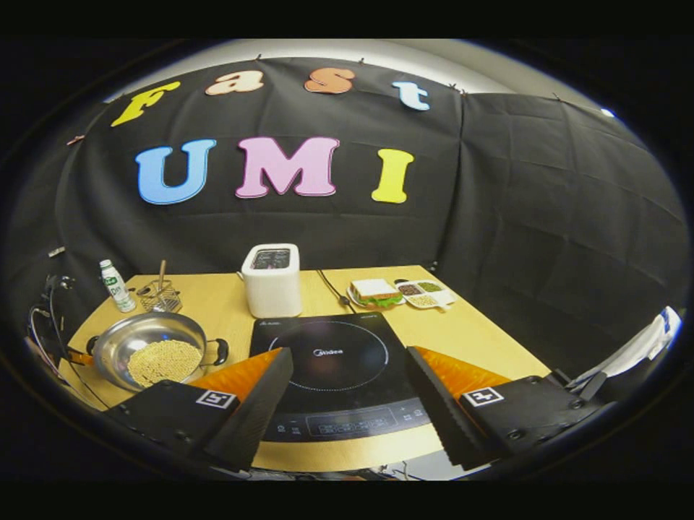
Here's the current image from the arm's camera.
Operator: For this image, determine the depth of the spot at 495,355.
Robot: about 36.1 centimetres
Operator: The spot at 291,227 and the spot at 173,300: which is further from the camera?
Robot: the spot at 291,227
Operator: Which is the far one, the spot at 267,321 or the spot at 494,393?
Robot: the spot at 267,321
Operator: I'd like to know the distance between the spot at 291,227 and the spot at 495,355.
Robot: about 81.7 centimetres
